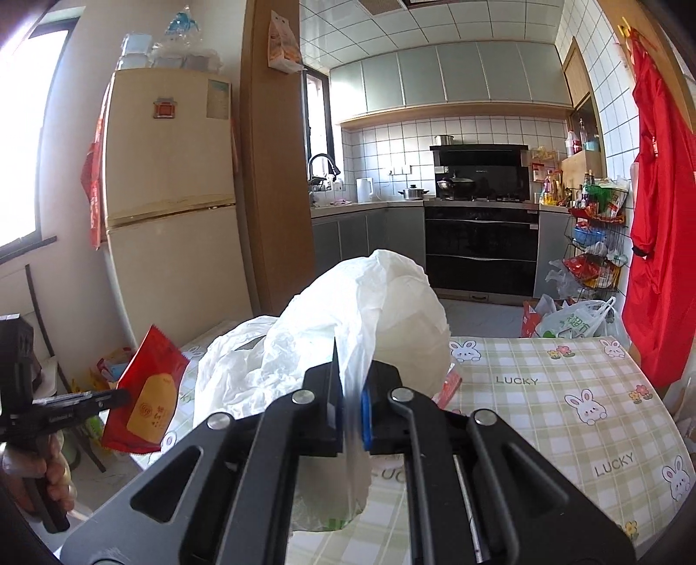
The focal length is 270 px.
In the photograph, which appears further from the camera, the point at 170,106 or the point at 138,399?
the point at 170,106

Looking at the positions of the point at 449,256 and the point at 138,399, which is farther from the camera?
the point at 449,256

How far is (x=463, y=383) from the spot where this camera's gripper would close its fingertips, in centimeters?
43.3

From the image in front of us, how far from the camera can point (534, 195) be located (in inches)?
73.60

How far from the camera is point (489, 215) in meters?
1.762

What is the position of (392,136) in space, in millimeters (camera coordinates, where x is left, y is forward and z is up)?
(-452, 2481, 1475)

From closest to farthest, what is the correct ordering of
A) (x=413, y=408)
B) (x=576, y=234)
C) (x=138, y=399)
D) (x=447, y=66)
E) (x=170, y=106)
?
(x=413, y=408)
(x=138, y=399)
(x=170, y=106)
(x=576, y=234)
(x=447, y=66)

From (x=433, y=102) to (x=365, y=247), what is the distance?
1446 mm

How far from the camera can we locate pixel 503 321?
1.631 m

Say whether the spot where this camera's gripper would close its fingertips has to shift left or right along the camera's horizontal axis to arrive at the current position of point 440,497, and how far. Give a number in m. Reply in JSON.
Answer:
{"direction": "right", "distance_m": 0.018}

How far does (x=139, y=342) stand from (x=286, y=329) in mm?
777

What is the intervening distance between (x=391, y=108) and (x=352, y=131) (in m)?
0.683

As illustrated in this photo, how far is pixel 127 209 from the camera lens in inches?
21.40

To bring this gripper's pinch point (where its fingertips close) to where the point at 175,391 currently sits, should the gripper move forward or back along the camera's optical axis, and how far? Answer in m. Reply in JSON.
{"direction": "forward", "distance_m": 0.099}

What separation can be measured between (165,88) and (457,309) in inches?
84.28

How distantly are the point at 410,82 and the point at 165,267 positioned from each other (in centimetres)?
238.8

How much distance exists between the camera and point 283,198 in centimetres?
101.8

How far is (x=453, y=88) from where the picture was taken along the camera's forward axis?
172.9 cm

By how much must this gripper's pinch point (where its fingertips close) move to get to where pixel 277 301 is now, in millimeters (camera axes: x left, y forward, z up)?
(285, 913, -56)

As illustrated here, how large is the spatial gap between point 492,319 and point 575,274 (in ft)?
2.325

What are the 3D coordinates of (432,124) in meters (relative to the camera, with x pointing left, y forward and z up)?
(-0.823, 2.235, 1.515)

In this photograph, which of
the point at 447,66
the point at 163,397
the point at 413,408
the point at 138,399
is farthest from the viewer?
the point at 447,66

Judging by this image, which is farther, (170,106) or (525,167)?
(525,167)

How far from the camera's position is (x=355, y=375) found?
0.095m

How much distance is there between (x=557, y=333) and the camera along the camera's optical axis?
0.927m

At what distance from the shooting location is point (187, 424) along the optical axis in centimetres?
37.5

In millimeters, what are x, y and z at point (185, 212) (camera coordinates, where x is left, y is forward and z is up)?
(511, 710, 208)
